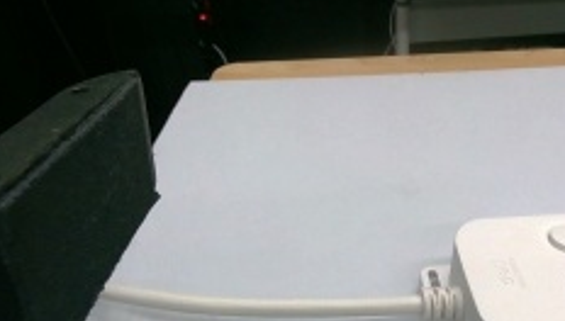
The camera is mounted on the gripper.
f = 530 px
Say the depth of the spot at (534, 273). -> 0.204 metres
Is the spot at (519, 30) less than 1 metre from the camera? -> nope
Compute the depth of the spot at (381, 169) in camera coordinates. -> 0.339 metres
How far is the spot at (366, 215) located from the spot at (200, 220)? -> 0.094 metres
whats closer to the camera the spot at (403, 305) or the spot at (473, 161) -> the spot at (403, 305)
